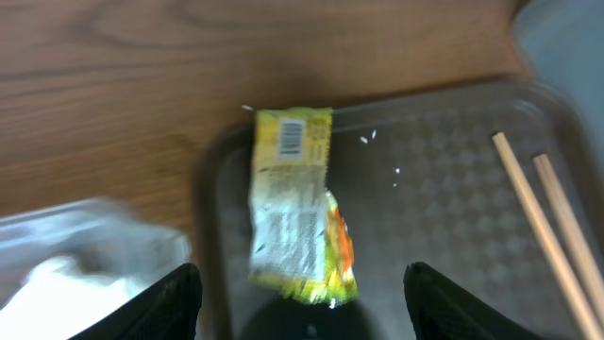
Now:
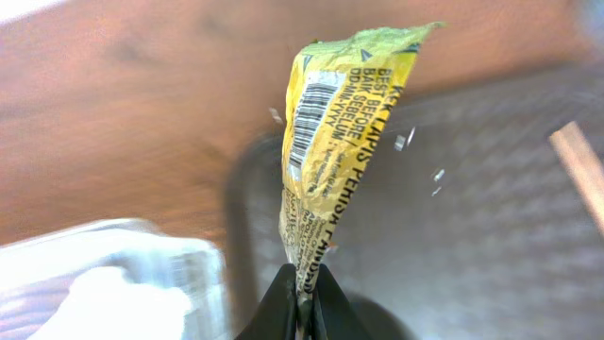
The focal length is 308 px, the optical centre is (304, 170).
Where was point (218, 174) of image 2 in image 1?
[187, 163]
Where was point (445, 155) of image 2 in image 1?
[405, 151]
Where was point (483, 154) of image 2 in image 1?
[437, 152]
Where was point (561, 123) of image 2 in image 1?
[500, 128]
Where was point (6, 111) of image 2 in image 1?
out of view
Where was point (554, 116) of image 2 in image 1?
[496, 121]
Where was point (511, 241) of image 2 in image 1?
[458, 229]
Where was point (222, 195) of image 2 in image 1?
[190, 184]
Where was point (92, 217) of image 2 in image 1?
[45, 205]
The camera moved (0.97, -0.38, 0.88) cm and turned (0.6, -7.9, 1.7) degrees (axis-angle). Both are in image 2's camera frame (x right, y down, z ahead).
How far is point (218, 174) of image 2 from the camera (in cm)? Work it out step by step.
Match in image 1: (187, 163)
Lens distortion: small
Without the rotation = (187, 163) rotated by (-0.6, 7.9, -1.7) degrees = (233, 169)
Parallax in x = 233 − 218 = 15 px
Pixels from centre = 233 − 304 = -71 px
Depth = (focal length × move right − pixels from centre × move ahead) ÷ parallax = (308 × 0.97 − (-71) × 0.88) ÷ 15 = (298.76 − (-62.48)) ÷ 15 = 361.24 ÷ 15 = 24.1 cm
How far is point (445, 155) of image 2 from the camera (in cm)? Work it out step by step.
Match in image 1: (405, 151)
Lens distortion: small
Without the rotation = (405, 151) rotated by (-0.6, 7.9, -1.7) degrees = (454, 149)
Parallax in x = 454 − 445 = 9 px, too small to triangulate
Depth by eye ≈ 22.0 cm
